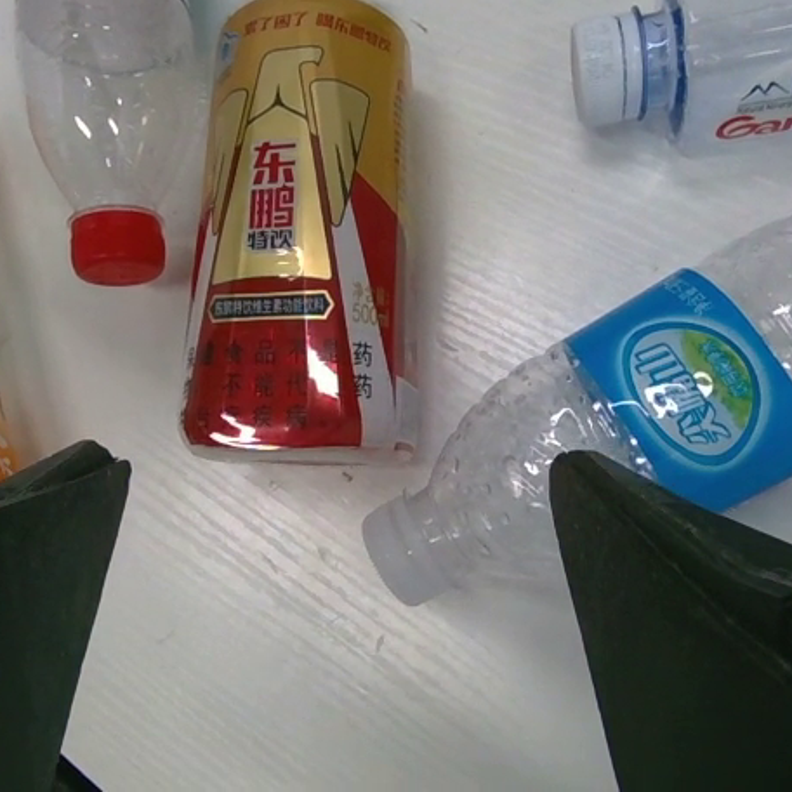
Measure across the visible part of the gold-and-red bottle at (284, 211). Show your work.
True size ≈ 6.0 cm
Opposite edges: (204, 211), (405, 211)
Size in pixels = 405 − 204 = 201 px
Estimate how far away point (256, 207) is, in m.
0.21
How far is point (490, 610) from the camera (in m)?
0.24
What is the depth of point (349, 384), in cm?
20.1
